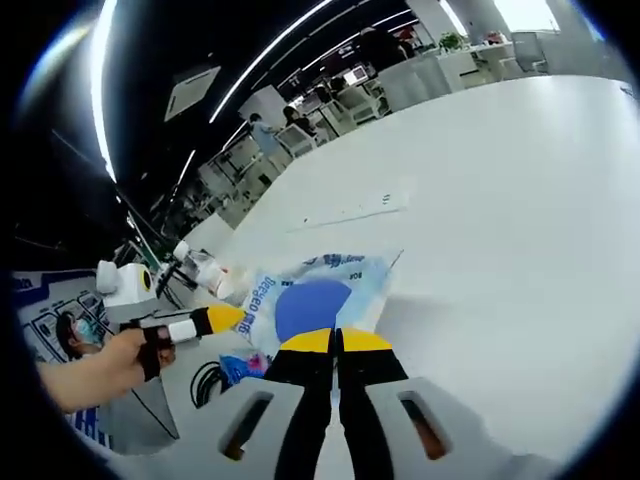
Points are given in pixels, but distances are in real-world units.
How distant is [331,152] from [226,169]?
5.24 meters

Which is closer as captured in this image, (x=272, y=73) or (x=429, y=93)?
(x=429, y=93)

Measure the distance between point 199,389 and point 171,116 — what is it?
372.8cm

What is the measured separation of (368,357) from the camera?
7.8 centimetres

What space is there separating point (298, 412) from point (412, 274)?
201 millimetres

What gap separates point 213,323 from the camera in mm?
193

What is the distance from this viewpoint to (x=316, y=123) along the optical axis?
324.2 centimetres

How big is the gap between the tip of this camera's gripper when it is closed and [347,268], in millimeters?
72

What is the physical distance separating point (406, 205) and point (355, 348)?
0.26 meters

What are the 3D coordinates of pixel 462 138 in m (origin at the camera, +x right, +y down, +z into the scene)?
(0.263, -0.191, 0.330)

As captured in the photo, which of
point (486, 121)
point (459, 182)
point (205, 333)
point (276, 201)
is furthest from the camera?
point (276, 201)

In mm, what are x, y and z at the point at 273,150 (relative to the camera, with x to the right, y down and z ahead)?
(-1001, -1474, 3432)

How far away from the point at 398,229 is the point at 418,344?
0.16 metres

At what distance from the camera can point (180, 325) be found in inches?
6.39

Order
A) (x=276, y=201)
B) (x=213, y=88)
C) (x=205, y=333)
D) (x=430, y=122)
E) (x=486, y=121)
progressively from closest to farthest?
(x=205, y=333), (x=486, y=121), (x=430, y=122), (x=276, y=201), (x=213, y=88)

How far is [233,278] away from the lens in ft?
1.02

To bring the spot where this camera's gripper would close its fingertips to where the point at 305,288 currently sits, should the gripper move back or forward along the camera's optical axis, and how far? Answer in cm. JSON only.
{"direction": "forward", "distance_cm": 9.0}

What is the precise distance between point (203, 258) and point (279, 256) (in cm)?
16.2

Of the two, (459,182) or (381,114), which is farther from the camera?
(381,114)

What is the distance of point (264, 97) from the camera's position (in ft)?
15.98

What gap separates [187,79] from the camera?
176.3 centimetres

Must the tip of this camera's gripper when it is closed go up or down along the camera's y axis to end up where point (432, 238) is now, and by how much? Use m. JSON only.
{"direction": "up", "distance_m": 0.050}

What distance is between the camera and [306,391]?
0.186 feet

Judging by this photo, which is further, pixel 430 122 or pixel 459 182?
pixel 430 122

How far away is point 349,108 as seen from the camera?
2378mm

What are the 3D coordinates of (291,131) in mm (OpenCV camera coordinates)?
(-533, -1409, 2631)

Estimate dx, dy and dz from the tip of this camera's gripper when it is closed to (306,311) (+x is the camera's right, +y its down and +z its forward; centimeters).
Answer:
(-3.5, 2.1, 7.1)
